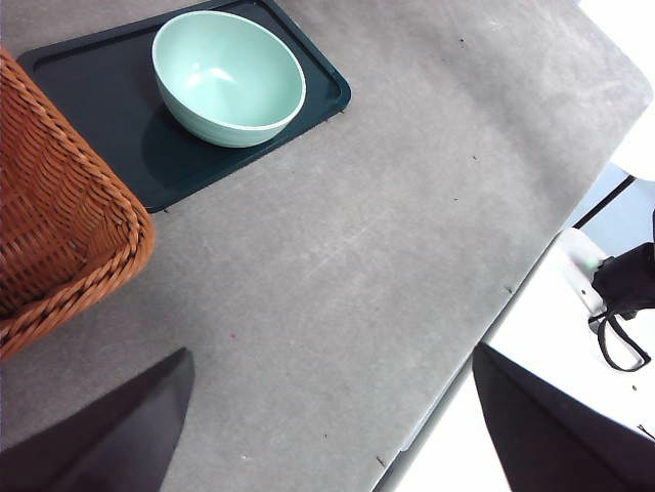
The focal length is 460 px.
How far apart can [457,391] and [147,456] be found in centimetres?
34.0

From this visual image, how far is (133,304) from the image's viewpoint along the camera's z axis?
1.060ft

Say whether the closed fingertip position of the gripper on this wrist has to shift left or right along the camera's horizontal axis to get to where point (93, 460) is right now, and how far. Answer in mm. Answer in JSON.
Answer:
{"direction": "left", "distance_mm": 43}

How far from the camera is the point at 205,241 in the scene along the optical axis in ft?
1.19

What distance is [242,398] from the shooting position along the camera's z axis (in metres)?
0.33

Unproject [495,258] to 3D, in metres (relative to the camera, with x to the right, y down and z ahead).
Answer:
(0.166, 0.013, 0.481)

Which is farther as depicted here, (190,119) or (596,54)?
(596,54)

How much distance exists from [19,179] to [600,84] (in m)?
0.78

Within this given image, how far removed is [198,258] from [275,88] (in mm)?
171

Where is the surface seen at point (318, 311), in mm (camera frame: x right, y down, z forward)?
(-13, 52, 377)

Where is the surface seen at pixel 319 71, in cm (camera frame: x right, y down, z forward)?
(-1.6, -18.6, 49.4)

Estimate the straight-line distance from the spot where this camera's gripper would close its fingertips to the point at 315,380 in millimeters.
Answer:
239

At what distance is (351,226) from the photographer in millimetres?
426

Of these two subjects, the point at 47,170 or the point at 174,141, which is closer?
the point at 47,170

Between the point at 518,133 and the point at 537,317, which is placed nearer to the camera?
the point at 537,317

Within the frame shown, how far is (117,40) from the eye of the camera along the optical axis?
410 mm

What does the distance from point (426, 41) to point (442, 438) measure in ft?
1.55

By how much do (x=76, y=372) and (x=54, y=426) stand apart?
241 millimetres

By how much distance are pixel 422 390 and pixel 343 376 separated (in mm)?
71

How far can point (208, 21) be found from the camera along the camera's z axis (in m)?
0.40

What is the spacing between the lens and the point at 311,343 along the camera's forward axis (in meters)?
0.36

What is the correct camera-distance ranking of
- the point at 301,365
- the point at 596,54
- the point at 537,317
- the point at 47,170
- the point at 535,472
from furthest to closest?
the point at 596,54 > the point at 537,317 > the point at 301,365 > the point at 47,170 > the point at 535,472

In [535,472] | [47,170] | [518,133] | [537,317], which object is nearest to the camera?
[535,472]

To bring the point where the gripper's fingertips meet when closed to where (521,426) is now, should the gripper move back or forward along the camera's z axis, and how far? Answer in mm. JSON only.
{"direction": "back", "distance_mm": 28}

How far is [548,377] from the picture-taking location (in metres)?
0.44

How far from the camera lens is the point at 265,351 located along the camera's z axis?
0.35 meters

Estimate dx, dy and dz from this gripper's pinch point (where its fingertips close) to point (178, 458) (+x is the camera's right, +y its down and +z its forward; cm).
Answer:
(-10.0, 10.4, 17.2)
